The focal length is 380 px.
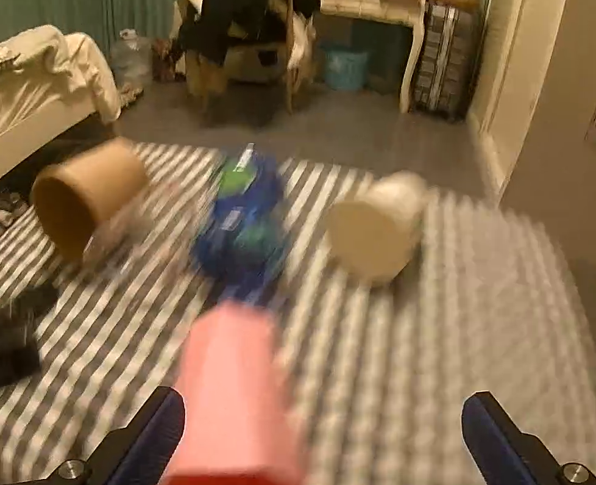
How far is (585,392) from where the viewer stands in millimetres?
211

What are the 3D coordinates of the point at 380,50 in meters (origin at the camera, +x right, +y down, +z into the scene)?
(0.542, -1.352, 2.334)

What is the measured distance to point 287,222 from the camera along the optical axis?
350 mm

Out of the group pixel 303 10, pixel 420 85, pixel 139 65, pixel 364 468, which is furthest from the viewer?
pixel 139 65

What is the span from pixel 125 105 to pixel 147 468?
2502mm

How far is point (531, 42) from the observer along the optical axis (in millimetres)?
1182

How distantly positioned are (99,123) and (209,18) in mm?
683

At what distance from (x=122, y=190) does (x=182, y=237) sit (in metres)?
0.07

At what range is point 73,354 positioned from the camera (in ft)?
0.74

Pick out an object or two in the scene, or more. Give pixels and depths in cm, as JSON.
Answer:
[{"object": "pink faceted cup", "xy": [231, 416], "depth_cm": 14.4}, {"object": "checked table", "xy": [417, 367], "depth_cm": 23.5}]

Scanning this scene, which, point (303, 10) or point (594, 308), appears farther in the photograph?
point (303, 10)

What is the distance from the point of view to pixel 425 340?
0.25m

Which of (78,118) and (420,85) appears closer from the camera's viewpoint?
(78,118)

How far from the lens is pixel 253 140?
5.706ft

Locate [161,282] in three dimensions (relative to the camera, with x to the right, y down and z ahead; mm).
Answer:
(-109, 30, 285)

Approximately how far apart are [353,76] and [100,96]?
1639 mm

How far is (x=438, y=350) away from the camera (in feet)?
0.81

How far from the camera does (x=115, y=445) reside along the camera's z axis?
7.3cm
